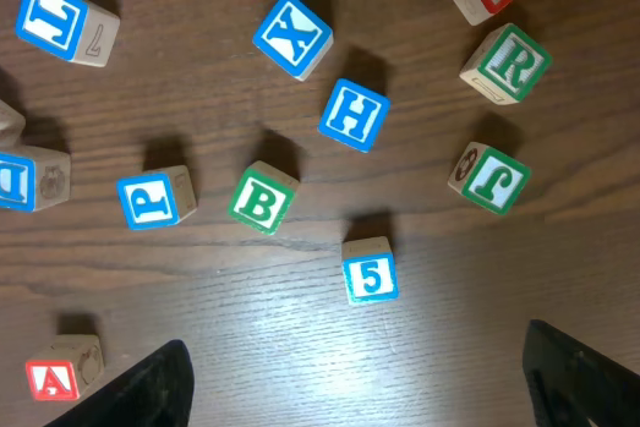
For alignment with the green block at (263, 200), is a left correction of the hand required? Yes or no?
yes

Sideways distance, fingertips to the cube at (157, 196)? Roughly is fine. Write numbers in words.
ten centimetres to the left

What is the projected distance from the fingertips to the green block at (263, 200) along the approach direction? Roughly is fine. Write numbers in words.
thirteen centimetres

